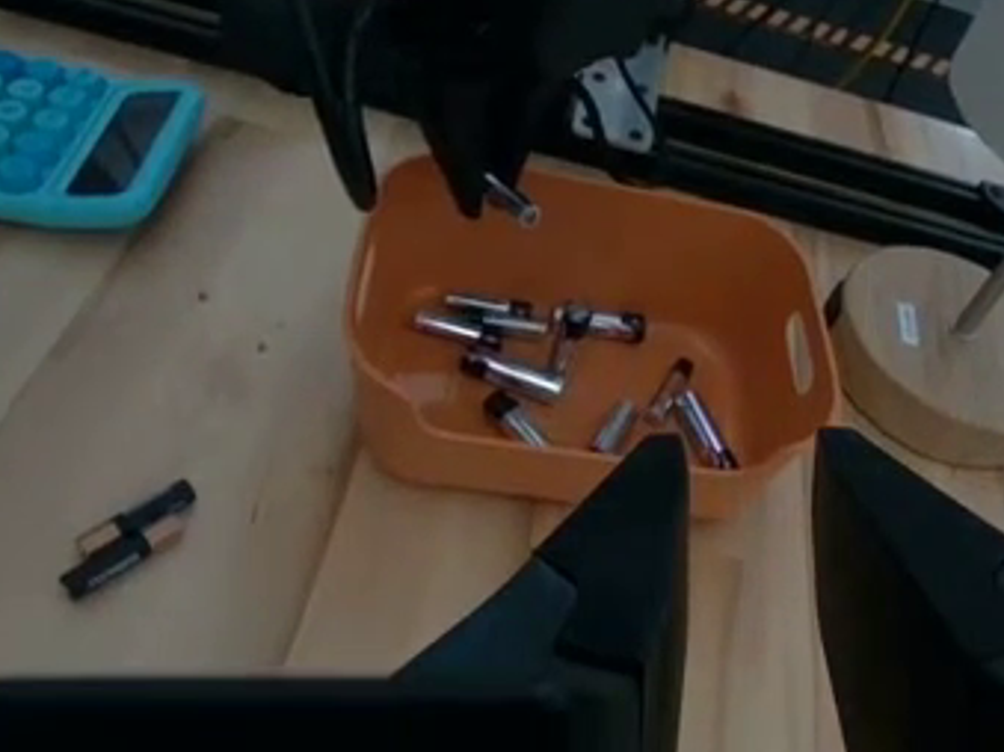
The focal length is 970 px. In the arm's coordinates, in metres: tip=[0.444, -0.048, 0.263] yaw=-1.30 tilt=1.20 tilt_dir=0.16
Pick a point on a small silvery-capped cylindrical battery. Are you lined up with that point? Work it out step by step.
Small silvery-capped cylindrical battery: at (502, 407)
Spot straight below the gripper: below the image
Gap right in the image ≈ -0.004 m
Gap up in the image ≈ 0.222 m
Image right, in the arm's axes = (cos(yaw), sin(yaw)) = (cos(-1.30), sin(-1.30)) = (0.267, -0.964)
Image up, in the arm's axes = (-sin(yaw), cos(yaw)) = (0.964, 0.267)
Move = gap right × image right + gap up × image up = -0.004 × (0.267, -0.964) + 0.222 × (0.964, 0.267) = (0.213, 0.063) m
Target = tip + move = (0.444, -0.048) + (0.213, 0.063) = (0.657, 0.015) m
Distance to move = √(0.213² + 0.063²) = 0.222 m
Lined up (within 0.02 m)? 0.222 ≥ 0.02, so no
